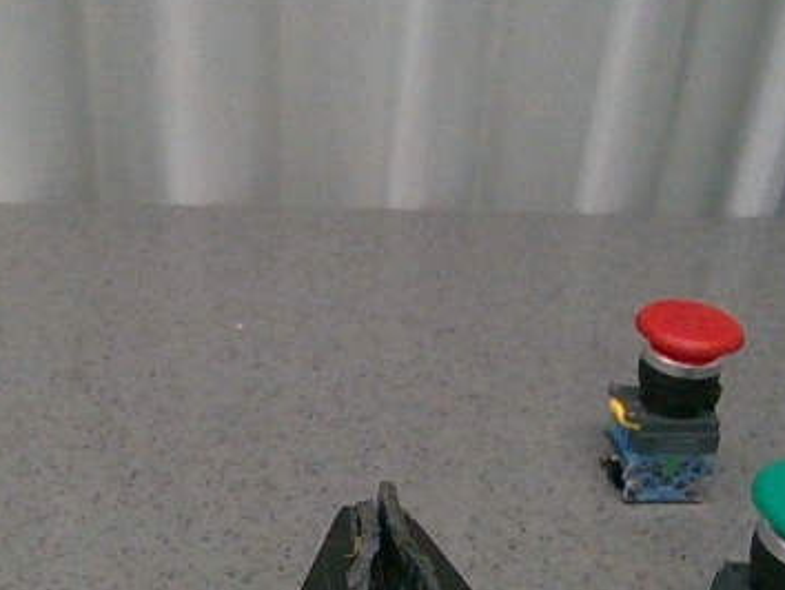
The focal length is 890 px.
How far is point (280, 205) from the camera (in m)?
0.680
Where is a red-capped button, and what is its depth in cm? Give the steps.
Location: (692, 333)
Edge pixels: (641, 332), (743, 332)
Size in the image = 743 - 641 = 102 px
True size ≈ 3.7 cm
Distance = focal length * true size / size in the image = 890 * 3.7 / 102 = 32.3 cm
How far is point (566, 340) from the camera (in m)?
0.478
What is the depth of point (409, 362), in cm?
45.8
